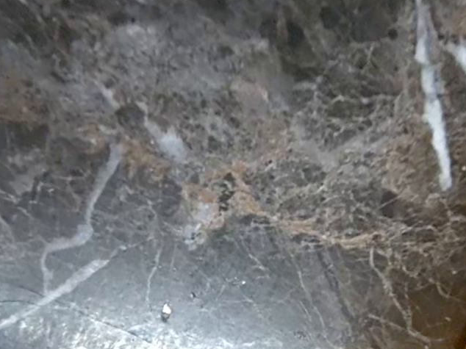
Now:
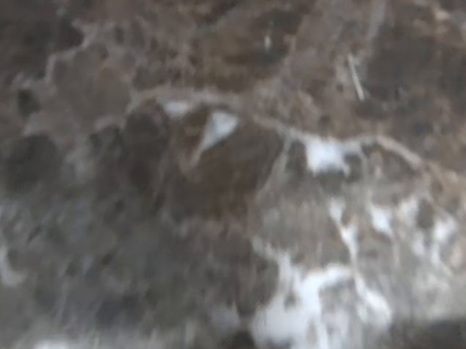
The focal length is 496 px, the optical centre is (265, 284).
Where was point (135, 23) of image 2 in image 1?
out of view
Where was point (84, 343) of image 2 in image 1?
out of view
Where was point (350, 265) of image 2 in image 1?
out of view
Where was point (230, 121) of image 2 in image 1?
out of view
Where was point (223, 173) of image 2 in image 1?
out of view
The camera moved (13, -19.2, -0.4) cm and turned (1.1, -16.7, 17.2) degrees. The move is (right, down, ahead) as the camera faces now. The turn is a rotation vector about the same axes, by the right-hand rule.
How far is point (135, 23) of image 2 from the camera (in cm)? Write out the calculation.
Match in image 1: out of view, so can't triangulate
Depth by eye ≈ 9.2 cm
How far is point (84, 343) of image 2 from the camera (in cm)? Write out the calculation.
Match in image 1: out of view, so can't triangulate
Depth by eye ≈ 11.2 cm
